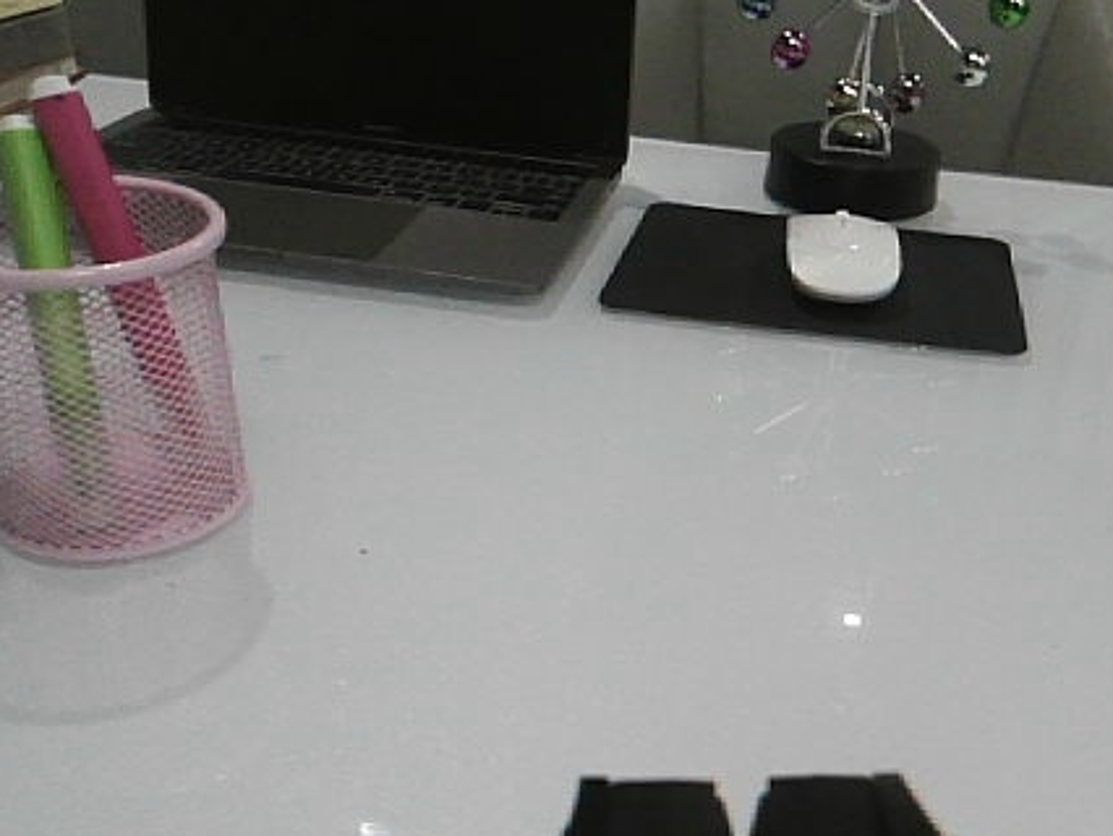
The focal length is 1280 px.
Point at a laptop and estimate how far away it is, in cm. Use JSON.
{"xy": [395, 103], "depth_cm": 78.6}
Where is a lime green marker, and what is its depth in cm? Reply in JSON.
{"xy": [35, 205], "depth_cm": 40.6}
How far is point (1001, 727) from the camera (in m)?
0.378
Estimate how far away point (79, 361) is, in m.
0.377
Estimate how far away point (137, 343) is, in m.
0.383
